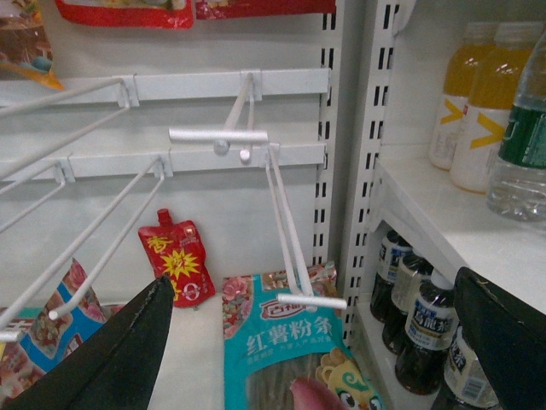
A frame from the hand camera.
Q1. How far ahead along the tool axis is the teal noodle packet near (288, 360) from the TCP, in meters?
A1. About 0.212 m

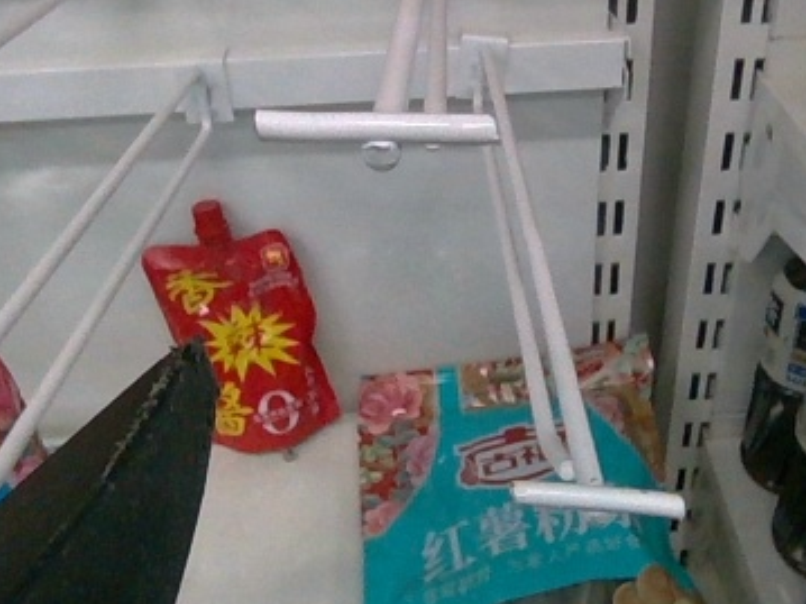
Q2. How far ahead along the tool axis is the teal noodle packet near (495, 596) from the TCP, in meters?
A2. About 0.213 m

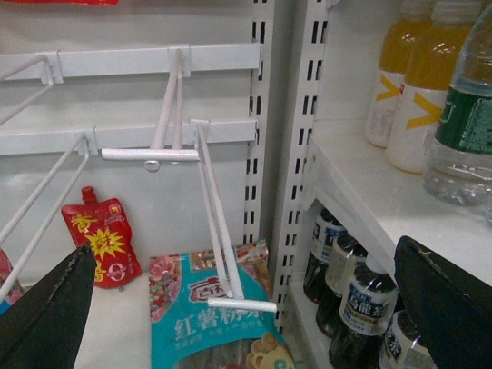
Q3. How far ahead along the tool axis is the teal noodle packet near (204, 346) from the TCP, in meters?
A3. About 0.214 m

